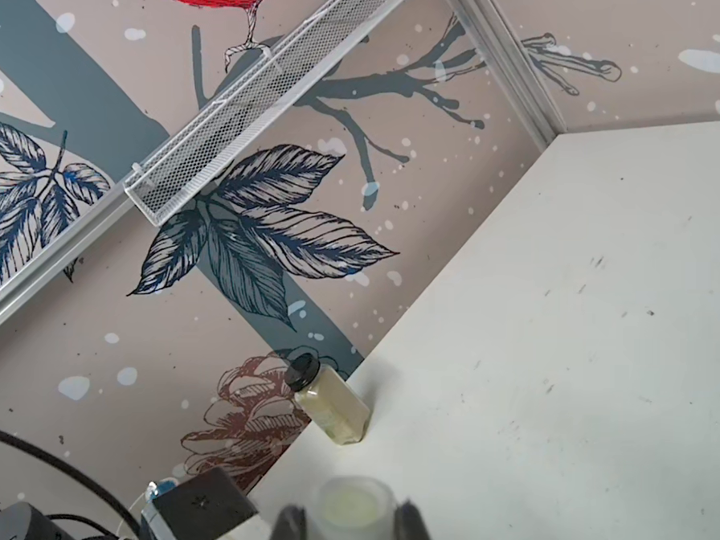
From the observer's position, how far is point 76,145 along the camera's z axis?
2.085 feet

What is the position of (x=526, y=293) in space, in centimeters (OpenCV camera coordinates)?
(18.8, 2.2, 62.3)

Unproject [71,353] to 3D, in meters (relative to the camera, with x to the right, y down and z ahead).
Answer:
(-0.356, 0.094, 0.669)

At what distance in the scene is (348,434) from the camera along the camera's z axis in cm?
63.3

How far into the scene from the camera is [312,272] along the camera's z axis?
77.9 cm

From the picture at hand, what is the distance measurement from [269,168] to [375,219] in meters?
0.175

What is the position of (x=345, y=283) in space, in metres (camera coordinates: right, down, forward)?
(-0.023, 0.015, 0.801)

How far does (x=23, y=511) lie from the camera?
238mm

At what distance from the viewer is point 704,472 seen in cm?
37.9

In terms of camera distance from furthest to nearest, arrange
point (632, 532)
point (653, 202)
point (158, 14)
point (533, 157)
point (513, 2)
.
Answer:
1. point (533, 157)
2. point (513, 2)
3. point (158, 14)
4. point (653, 202)
5. point (632, 532)

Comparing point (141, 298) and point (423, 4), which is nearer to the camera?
point (141, 298)

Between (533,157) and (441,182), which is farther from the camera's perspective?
(533,157)

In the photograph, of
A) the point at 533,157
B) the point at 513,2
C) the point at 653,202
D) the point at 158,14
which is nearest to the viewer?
the point at 653,202

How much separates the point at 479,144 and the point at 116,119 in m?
0.532

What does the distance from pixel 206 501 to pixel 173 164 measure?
0.510 metres

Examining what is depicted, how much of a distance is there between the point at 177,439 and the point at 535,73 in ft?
2.374

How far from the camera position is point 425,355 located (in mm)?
668

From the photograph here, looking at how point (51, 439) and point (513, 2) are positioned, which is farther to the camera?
point (513, 2)

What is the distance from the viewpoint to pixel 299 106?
28.98 inches

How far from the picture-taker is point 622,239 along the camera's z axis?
0.582 m

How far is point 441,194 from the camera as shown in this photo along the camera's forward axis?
84.2 centimetres

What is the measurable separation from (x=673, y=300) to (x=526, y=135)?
46.3 centimetres

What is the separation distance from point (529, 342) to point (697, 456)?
195mm
